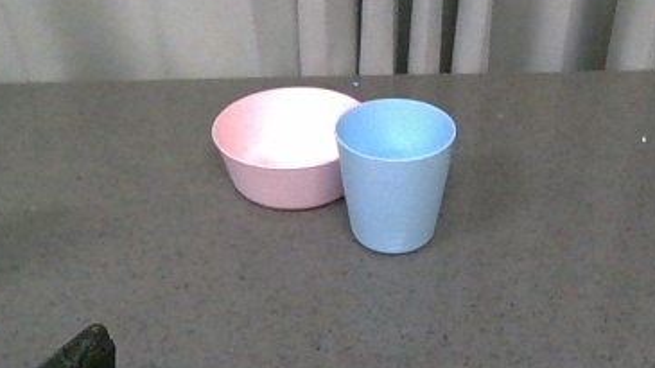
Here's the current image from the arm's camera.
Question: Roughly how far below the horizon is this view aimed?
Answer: Around 33 degrees.

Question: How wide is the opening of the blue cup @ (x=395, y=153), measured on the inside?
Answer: Around 0.071 metres.

